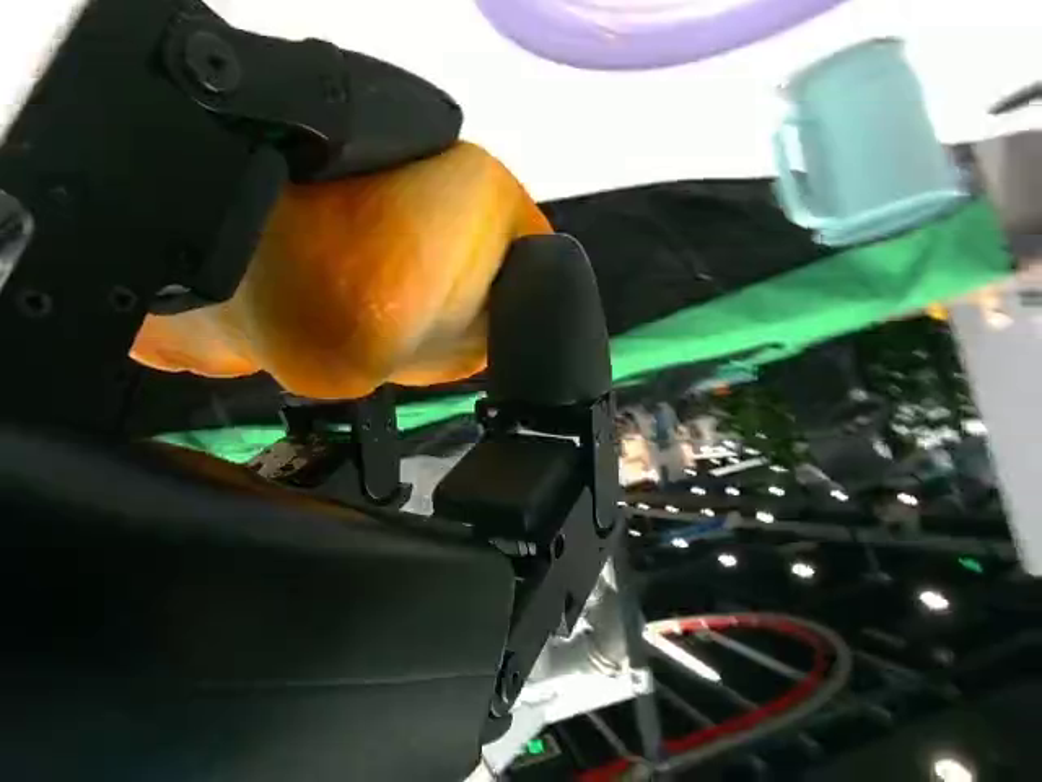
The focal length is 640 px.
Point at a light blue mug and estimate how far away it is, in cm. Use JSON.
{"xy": [881, 178], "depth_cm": 35.0}
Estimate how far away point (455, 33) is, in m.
0.257
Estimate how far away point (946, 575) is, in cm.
493.5
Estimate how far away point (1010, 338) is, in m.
2.210
